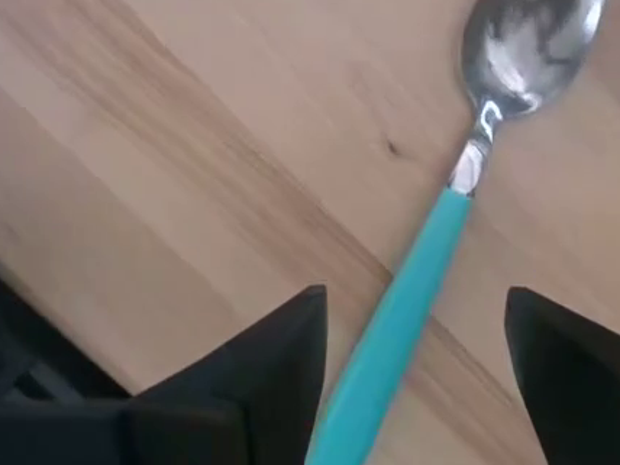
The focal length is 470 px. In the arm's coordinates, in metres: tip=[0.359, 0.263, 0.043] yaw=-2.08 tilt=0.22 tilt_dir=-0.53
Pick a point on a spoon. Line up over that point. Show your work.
Spoon: pixel (529, 31)
Going straight down, the gripper lands at: (405, 263)
Error right in the image ≈ 0.040 m
Error up in the image ≈ 0.075 m
Image right, in the arm's axes = (cos(yaw), sin(yaw)) = (cos(-2.08), sin(-2.08)) = (-0.487, -0.873)
Image up, in the arm's axes = (-sin(yaw), cos(yaw)) = (0.873, -0.487)
Move = error right · image right + error up · image up = 0.040 · (-0.487, -0.873) + 0.075 · (0.873, -0.487) = (0.046, -0.071) m
Target = tip + move = (0.359, 0.263) + (0.046, -0.071) = (0.405, 0.192) m
Length of the move = √(0.046² + (-0.071)²) = 0.085 m
Lined up before the move (within 0.02 m)? 0.085 ≥ 0.02, so no
